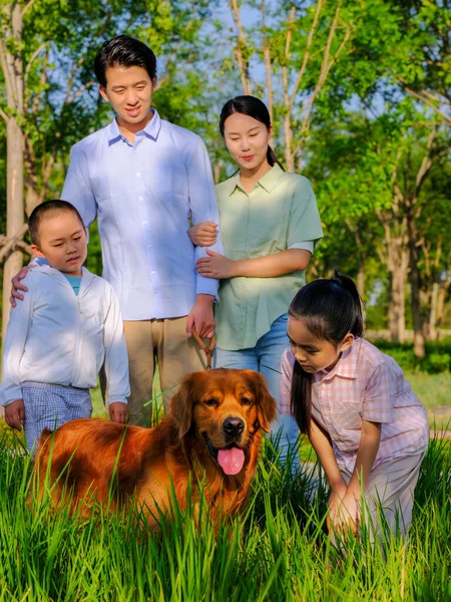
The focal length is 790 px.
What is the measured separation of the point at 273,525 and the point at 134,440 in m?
0.89

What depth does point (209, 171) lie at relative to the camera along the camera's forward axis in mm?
4492

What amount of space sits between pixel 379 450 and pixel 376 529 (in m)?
0.51

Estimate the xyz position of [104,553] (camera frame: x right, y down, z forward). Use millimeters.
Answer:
(-446, 930, 2932)

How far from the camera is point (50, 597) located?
9.59 feet

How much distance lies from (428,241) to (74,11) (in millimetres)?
25885

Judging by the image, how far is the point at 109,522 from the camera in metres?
3.28

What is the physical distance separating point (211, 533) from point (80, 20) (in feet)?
48.9

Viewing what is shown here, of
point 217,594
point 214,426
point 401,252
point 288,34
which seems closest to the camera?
point 217,594

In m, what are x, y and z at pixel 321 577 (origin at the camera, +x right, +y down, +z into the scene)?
(0.38, 1.11, 3.19)

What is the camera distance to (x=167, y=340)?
4320mm

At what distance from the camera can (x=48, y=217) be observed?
397 cm

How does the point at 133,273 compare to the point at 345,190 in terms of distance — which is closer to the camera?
the point at 133,273

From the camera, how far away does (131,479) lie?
3566 mm

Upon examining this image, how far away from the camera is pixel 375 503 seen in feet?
11.0

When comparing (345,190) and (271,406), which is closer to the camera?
(271,406)

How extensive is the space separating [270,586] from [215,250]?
6.84ft

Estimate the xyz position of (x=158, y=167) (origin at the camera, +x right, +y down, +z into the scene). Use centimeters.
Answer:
(-36, -73, 433)

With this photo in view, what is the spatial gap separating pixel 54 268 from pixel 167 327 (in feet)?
2.26

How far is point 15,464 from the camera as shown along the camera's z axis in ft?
13.7

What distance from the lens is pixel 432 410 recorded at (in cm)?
1135

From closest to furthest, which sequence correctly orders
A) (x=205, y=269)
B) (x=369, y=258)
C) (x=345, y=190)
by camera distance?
(x=205, y=269), (x=345, y=190), (x=369, y=258)

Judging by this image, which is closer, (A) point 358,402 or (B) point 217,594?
(B) point 217,594
